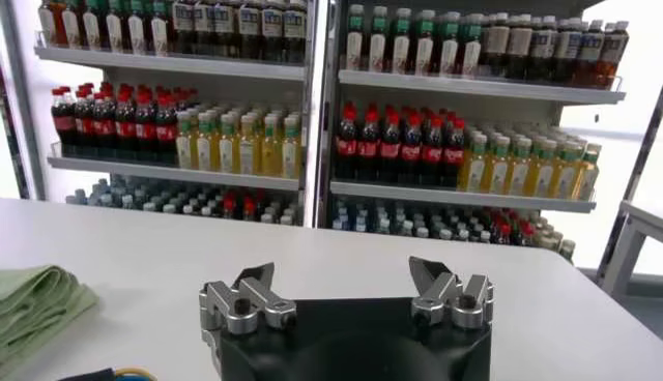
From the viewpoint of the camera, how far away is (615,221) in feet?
3.455

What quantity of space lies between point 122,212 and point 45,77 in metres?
1.715

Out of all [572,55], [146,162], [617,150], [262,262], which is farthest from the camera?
[617,150]

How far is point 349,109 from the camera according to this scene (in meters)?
1.132

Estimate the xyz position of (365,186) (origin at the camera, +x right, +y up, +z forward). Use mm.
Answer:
(97, 26, 1136)

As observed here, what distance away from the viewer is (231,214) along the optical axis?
1.212 meters

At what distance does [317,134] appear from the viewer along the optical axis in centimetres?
100.2

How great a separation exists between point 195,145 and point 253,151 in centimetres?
20.3

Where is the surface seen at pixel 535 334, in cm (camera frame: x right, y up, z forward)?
(24.0, -16.9, 40.9)

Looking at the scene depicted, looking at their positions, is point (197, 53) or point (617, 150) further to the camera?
point (617, 150)

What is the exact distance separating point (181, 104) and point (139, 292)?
0.940 meters

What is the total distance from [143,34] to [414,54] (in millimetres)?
863

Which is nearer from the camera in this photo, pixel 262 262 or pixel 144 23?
pixel 262 262

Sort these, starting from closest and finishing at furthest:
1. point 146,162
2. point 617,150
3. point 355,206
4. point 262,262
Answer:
point 262,262 < point 146,162 < point 355,206 < point 617,150

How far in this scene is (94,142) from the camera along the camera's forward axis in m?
1.180

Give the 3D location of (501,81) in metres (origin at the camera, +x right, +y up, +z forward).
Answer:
(0.516, 0.352, 1.060)

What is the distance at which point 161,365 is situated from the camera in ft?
1.075

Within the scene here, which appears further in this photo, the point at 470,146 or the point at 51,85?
the point at 51,85

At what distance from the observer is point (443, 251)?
59.5 centimetres

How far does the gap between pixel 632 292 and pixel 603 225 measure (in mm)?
540

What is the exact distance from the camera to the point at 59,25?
3.606 ft

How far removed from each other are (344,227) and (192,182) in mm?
694

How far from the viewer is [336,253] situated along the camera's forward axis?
0.558 metres
